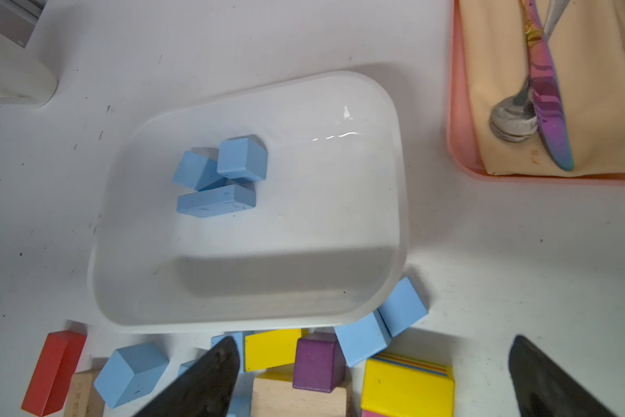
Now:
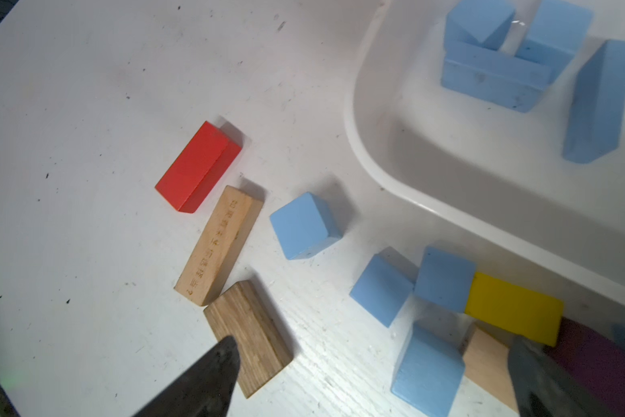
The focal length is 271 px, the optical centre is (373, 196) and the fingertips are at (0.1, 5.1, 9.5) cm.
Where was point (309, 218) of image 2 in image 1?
[118, 369]
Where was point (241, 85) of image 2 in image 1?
[76, 287]
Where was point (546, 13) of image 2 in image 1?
[223, 152]
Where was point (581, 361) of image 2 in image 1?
[298, 366]
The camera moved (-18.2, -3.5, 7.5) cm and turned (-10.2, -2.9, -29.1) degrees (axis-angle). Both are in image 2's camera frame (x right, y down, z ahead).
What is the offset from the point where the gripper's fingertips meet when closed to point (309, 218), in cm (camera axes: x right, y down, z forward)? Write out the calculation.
In image 1: (118, 369)
Lens distortion: small
Corrected for the turn = (118, 369) rotated by (10.2, 2.9, 29.1) degrees = (119, 179)
Parallax in x = 119 - 309 = -190 px
Pixels from centre = 119 - 373 = -254 px
Depth = (focal length * move right - pixels from centre * move ahead) / parallax = (271 * (-18.2) - (-254) * 7.5) / (-190) = (-4932.2 - (-1905)) / (-190) = -3027.2 / (-190) = 15.9 cm
Right of the camera = (x - centre x) * depth / focal length = (309 - 373) * 15.9 / 271 = -3.8 cm
Down from the camera = (y - centre y) * depth / focal length = (218 - 196) * 15.9 / 271 = 1.3 cm
Offset = (right, down, depth) - fingertips = (-3.8, 1.3, 15.9) - (0.1, 5.1, 9.5) = (-3.9, -3.8, 6.4) cm
If I closed now, would that point be between the fingertips? no
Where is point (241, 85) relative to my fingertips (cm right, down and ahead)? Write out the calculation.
In image 1: (76, 287)
Lens distortion: small
Corrected for the turn = (76, 287) rotated by (10.2, 2.9, 29.1) degrees = (108, 92)
Parallax in x = 108 - 241 = -133 px
Pixels from centre = 108 - 373 = -265 px
Depth = (focal length * move right - pixels from centre * move ahead) / parallax = (271 * (-18.2) - (-265) * 7.5) / (-133) = (-4932.2 - (-1987.5)) / (-133) = -2944.7 / (-133) = 22.1 cm
Right of the camera ≈ -10.8 cm
Down from the camera ≈ -8.5 cm
Offset = (right, down, depth) - fingertips = (-10.8, -8.5, 22.1) - (0.1, 5.1, 9.5) = (-10.9, -13.6, 12.6) cm
If I closed now, would that point be between the fingertips? no
